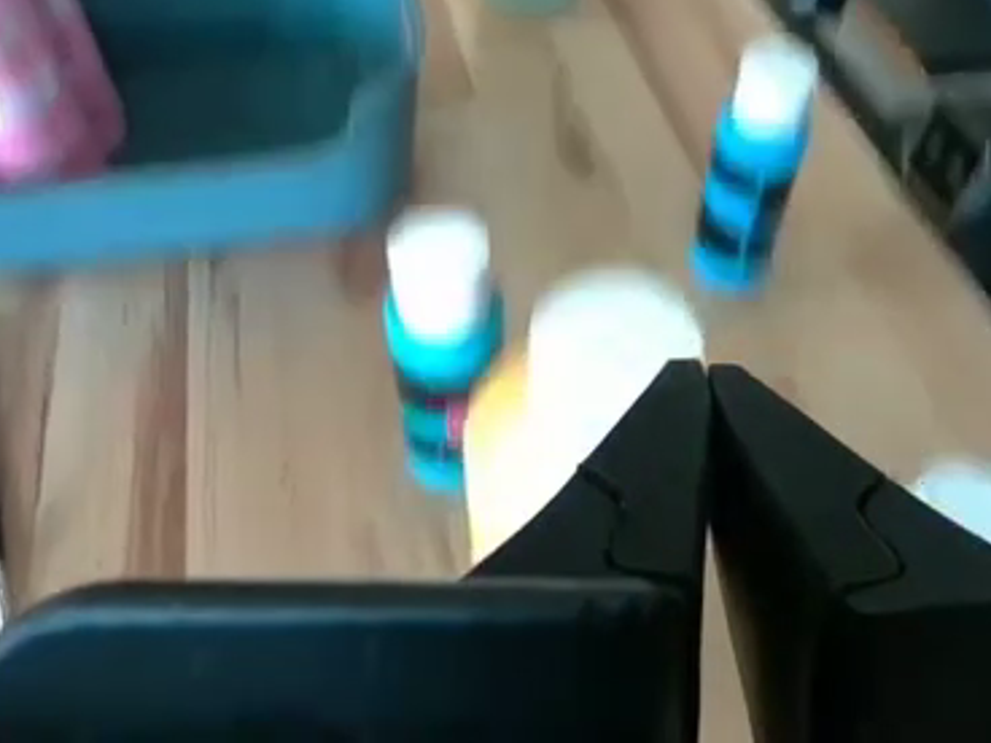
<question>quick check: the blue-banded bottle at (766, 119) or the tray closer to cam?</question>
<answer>Of the two, the blue-banded bottle at (766, 119) and the tray, the one nearest the camera is the blue-banded bottle.</answer>
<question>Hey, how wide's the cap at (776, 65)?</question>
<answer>A gripper closing on the cap at (776, 65) needs an opening of about 2.6 cm.</answer>
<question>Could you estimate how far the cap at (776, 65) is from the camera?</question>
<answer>From the lens, the cap at (776, 65) is about 30.2 cm away.</answer>
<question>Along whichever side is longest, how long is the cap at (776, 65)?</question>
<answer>A ruler laid along the cap at (776, 65) would read about 3.7 cm.</answer>
